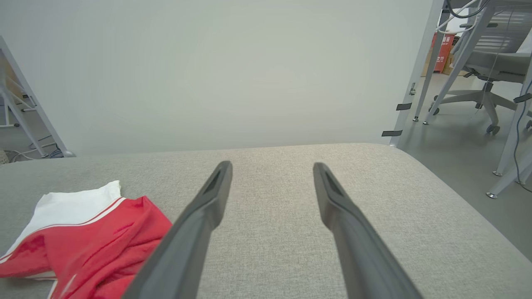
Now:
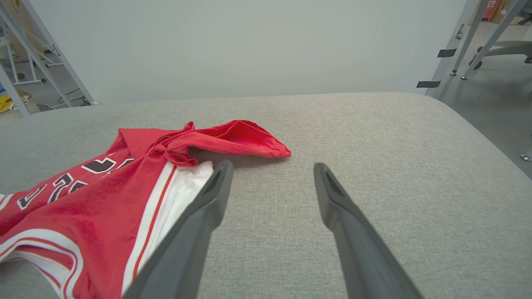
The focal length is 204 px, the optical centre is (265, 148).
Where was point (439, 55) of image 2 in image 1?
[397, 109]
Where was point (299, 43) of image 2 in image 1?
[273, 99]
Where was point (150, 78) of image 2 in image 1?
[128, 129]
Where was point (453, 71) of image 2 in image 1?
[415, 117]
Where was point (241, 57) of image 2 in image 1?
[219, 110]
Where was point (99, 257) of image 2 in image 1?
out of view
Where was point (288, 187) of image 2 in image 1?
[259, 249]
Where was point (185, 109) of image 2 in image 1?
[159, 163]
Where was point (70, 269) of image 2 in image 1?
out of view
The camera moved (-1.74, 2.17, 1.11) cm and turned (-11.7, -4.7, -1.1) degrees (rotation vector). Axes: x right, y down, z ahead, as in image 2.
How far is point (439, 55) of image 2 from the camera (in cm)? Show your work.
In image 1: (397, 109)
Lens distortion: too large to triangulate
Estimated depth ≈ 56.1 cm
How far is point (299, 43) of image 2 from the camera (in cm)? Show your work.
In image 1: (273, 99)
Lens distortion: small
With the camera's turn undone = (273, 99) rotated by (11.7, 4.7, 1.1) degrees = (293, 52)
Disparity in y = 52 - 43 = 9 px, too small to triangulate
Estimated depth ≈ 57.1 cm
